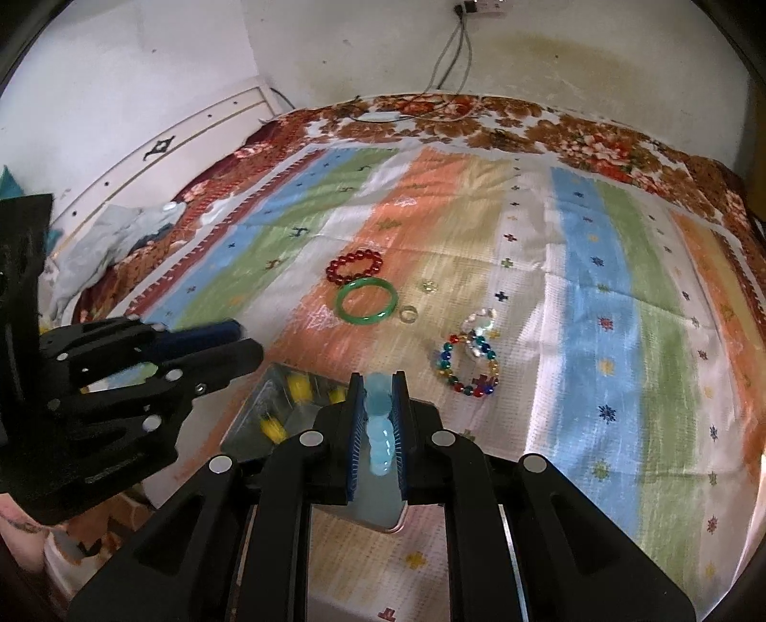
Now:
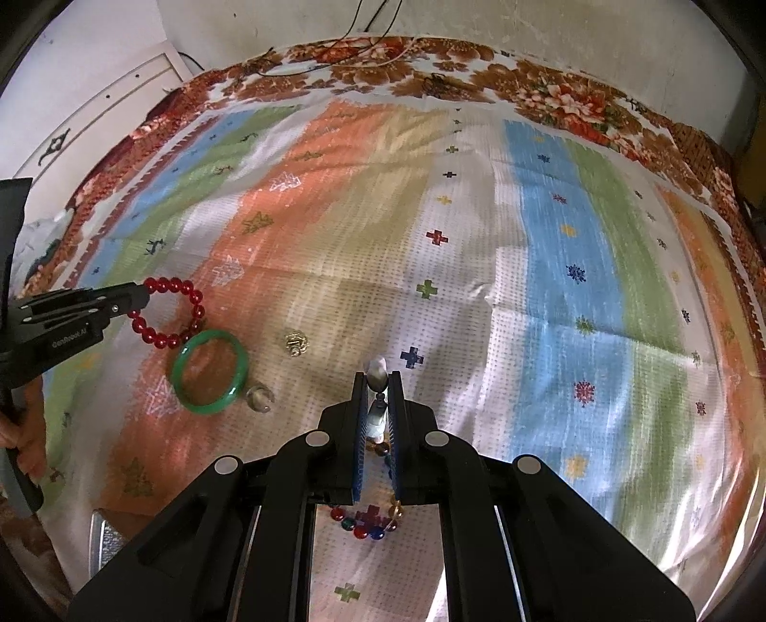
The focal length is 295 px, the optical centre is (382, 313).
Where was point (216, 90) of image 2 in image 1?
[313, 127]
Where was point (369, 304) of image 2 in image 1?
[474, 269]
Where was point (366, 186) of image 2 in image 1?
[461, 208]
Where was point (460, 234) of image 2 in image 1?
[524, 237]
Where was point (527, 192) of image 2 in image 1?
[566, 215]
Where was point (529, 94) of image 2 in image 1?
[570, 145]
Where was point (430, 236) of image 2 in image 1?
[506, 236]
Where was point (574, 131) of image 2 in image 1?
[603, 173]
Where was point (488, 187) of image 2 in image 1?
[540, 212]
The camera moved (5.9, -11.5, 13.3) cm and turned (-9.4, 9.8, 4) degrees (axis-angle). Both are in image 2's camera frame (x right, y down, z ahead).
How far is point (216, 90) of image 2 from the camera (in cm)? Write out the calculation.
Match in image 1: (313, 127)
Lens distortion: too large to triangulate
Depth by eye ≈ 58.8 cm
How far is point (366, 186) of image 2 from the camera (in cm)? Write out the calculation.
Match in image 1: (461, 208)
Lens distortion: too large to triangulate
Depth by eye ≈ 30.8 cm
